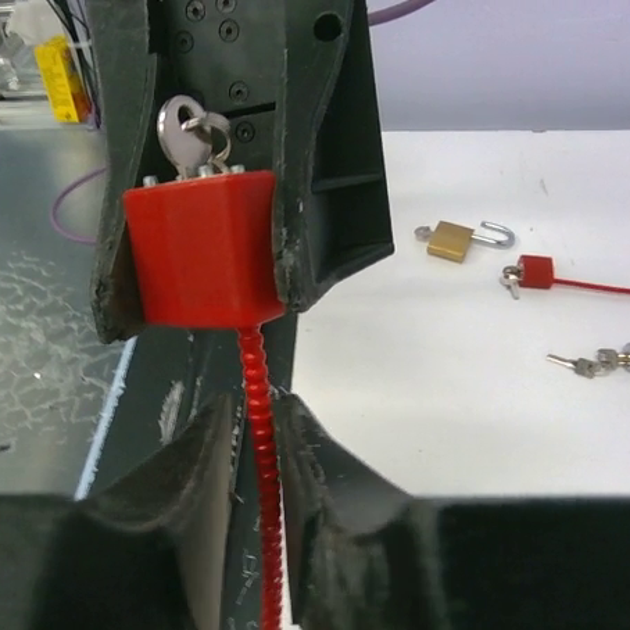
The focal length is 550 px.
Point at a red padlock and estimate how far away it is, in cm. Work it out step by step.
Pixel: (200, 229)
Edge pixels: (198, 178), (213, 326)
Span in the image = √((213 − 198)² + (326 − 178)²) = 149 px
True span ≈ 3.0 cm
Depth = focal length × true span ÷ span in the image = 550 × 3.0 ÷ 149 = 11.1 cm
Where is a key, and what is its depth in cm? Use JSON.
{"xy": [589, 368], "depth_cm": 49.1}
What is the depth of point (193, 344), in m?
0.547
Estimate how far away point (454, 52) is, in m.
0.732
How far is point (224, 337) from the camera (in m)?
0.551
